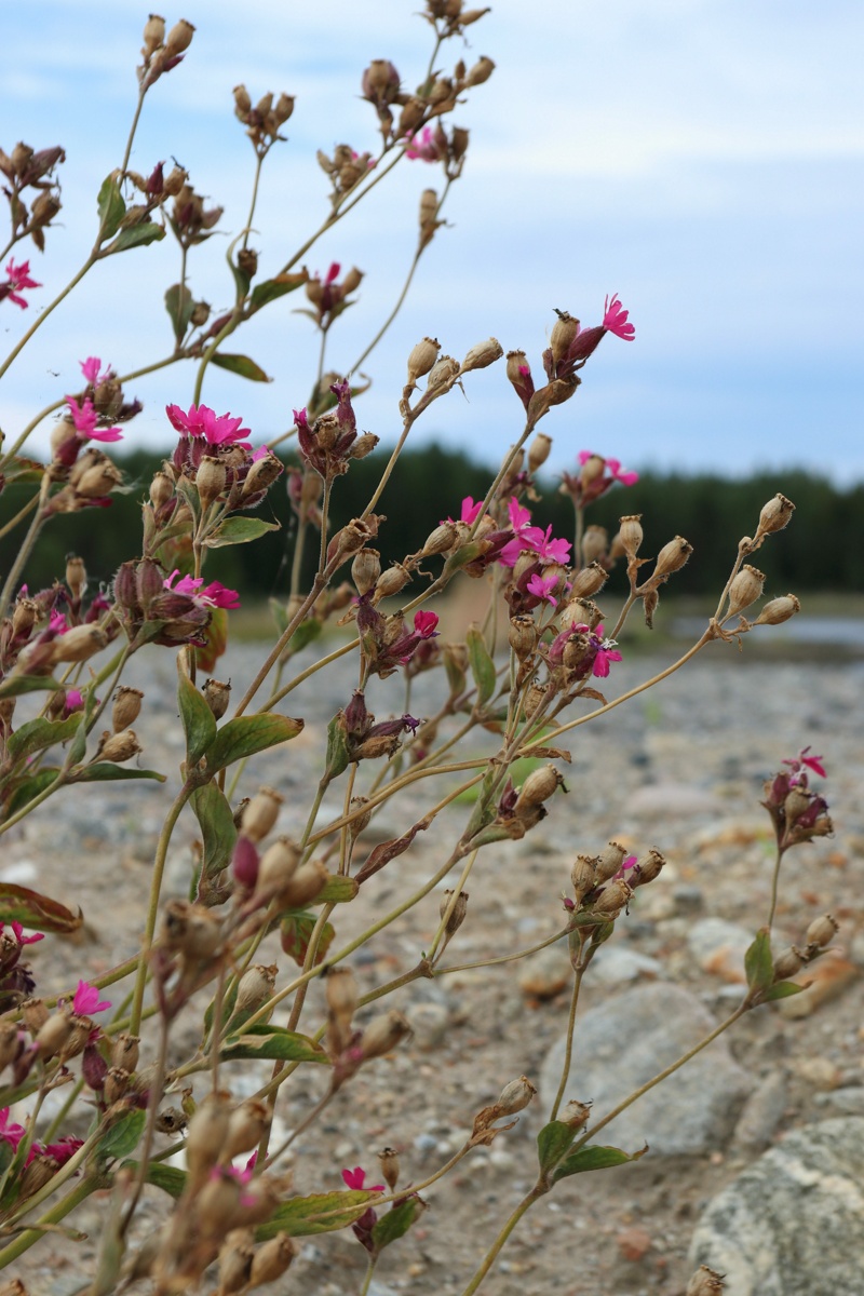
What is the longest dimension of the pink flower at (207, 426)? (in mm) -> 24 mm
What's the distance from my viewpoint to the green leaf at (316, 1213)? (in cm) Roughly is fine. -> 47 cm
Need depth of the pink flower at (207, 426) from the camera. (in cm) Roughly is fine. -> 50 cm
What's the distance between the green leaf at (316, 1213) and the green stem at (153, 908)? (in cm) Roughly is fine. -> 9 cm
